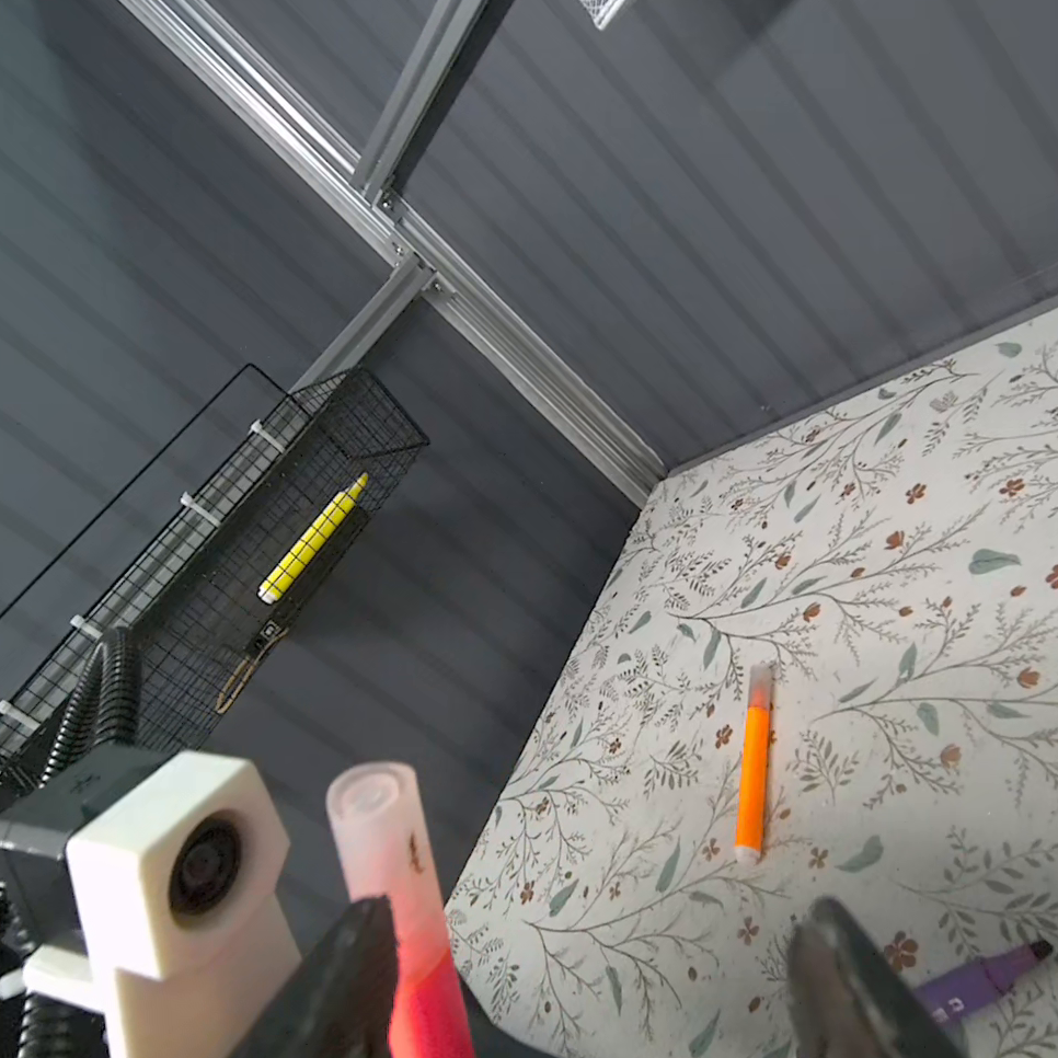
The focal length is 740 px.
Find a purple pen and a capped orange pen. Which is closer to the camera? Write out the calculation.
Purple pen: at (982, 977), depth ≈ 29.3 cm
Capped orange pen: at (752, 778), depth ≈ 45.9 cm
Comparison: 29.3 < 45.9
Answer: purple pen
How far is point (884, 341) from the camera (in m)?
0.680
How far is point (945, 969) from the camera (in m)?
0.316
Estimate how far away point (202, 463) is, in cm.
68.7
